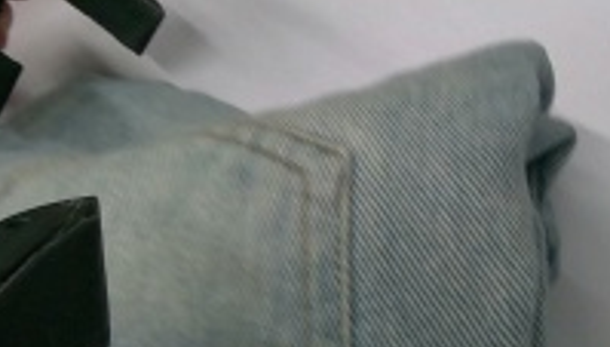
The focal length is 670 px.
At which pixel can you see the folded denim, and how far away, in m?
(329,293), 0.113 m

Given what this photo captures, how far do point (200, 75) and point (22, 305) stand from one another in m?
0.24

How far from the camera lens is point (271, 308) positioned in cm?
11.6

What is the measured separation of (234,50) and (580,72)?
0.15 metres

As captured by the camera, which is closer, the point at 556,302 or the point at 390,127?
the point at 390,127

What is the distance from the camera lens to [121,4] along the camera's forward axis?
11.23 inches

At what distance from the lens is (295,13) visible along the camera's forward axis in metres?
0.31

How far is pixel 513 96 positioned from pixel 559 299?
8.6 cm

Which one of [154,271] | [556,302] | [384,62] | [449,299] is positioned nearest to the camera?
[449,299]

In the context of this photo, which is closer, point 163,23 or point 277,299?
point 277,299

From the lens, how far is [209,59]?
307 millimetres

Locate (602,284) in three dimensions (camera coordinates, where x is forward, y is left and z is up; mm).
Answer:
(185, -86, -32)

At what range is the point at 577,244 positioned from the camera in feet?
0.64

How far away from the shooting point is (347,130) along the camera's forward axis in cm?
12.5

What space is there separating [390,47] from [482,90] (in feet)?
0.51

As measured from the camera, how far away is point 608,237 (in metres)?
0.19

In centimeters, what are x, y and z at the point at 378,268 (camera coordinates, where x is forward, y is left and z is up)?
(11.1, -1.3, -1.6)

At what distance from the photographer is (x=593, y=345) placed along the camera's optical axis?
0.17 meters
